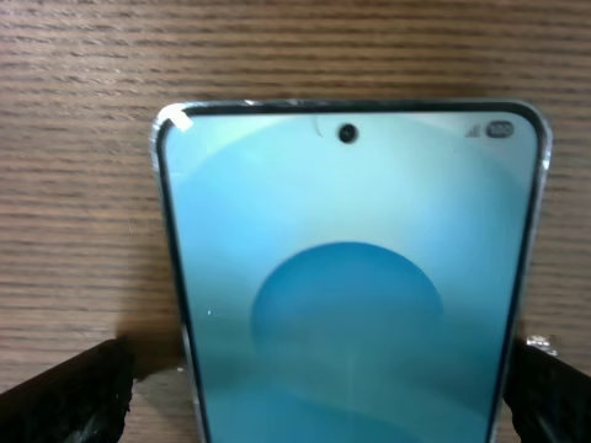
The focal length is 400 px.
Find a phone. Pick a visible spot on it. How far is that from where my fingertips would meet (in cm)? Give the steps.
Where the fingertips would meet: pixel (321, 364), depth ≈ 9.5 cm
Phone: pixel (351, 207), depth ≈ 7.5 cm
Forward = object depth − fingertip depth = 7.5 − 9.5 = -2.0 cm
Right of the fingertips ≈ 0.6 cm
Down from the fingertips ≈ -3.7 cm
Total distance = √(forward² + right² + down²) = √((-2.0)² + 0.6² + (-3.7)²) = 4.2 cm
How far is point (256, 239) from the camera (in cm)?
7.8
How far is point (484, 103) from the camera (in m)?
0.07
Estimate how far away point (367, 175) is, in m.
0.07
